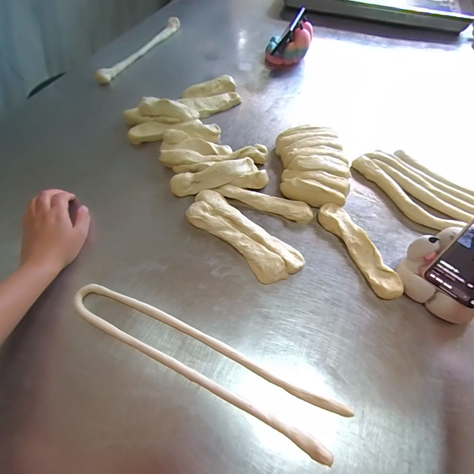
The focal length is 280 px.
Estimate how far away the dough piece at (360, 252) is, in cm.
42.8
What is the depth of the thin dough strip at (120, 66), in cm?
71.6
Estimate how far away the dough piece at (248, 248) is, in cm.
43.3
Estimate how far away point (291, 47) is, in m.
0.68
